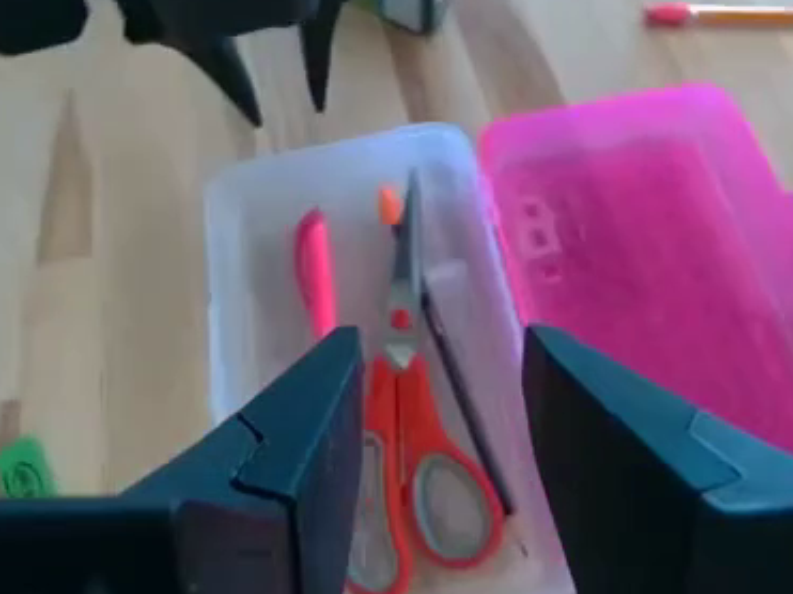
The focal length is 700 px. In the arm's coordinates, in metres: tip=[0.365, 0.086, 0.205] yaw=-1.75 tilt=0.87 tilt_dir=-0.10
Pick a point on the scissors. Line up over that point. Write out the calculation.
Scissors: at (428, 498)
Going straight down, the gripper lands at: (459, 516)
Offset right in the picture ≈ -0.013 m
Offset up in the picture ≈ 0.008 m
Picture right, in the arm's axes = (cos(yaw), sin(yaw)) = (cos(-1.75), sin(-1.75)) = (-0.178, -0.984)
Picture up, in the arm's axes = (-sin(yaw), cos(yaw)) = (0.984, -0.178)
Move = offset right × picture right + offset up × picture up = -0.013 × (-0.178, -0.984) + 0.008 × (0.984, -0.178) = (0.010, 0.011) m
New position = tip + move = (0.365, 0.086) + (0.010, 0.011) = (0.375, 0.097) m
Length of the move = √(0.010² + 0.011²) = 0.015 m
Lined up to begin with (within 0.02 m)? 0.015 < 0.02, so yes
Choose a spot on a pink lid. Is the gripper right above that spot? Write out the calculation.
Pink lid: at (665, 255)
Going straight down, the gripper lands at: (459, 516)
Offset right in the picture ≈ 0.106 m
Offset up in the picture ≈ 0.120 m
Picture right, in the arm's axes = (cos(yaw), sin(yaw)) = (cos(-1.75), sin(-1.75)) = (-0.178, -0.984)
Picture up, in the arm's axes = (-sin(yaw), cos(yaw)) = (0.984, -0.178)
Move = offset right × picture right + offset up × picture up = 0.106 × (-0.178, -0.984) + 0.120 × (0.984, -0.178) = (0.099, -0.126) m
New position = tip + move = (0.365, 0.086) + (0.099, -0.126) = (0.464, -0.040) m
Length of the move = √(0.099² + (-0.126)²) = 0.160 m
Lined up (within 0.02 m)? 0.160 ≥ 0.02, so no
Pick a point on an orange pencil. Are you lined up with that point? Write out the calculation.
Orange pencil: at (665, 16)
Going straight down, the gripper lands at: (459, 516)
Offset right in the picture ≈ 0.134 m
Offset up in the picture ≈ 0.273 m
Picture right, in the arm's axes = (cos(yaw), sin(yaw)) = (cos(-1.75), sin(-1.75)) = (-0.178, -0.984)
Picture up, in the arm's axes = (-sin(yaw), cos(yaw)) = (0.984, -0.178)
Move = offset right × picture right + offset up × picture up = 0.134 × (-0.178, -0.984) + 0.273 × (0.984, -0.178) = (0.245, -0.180) m
New position = tip + move = (0.365, 0.086) + (0.245, -0.180) = (0.610, -0.094) m
Length of the move = √(0.245² + (-0.180)²) = 0.304 m
Lined up (within 0.02 m)? 0.304 ≥ 0.02, so no
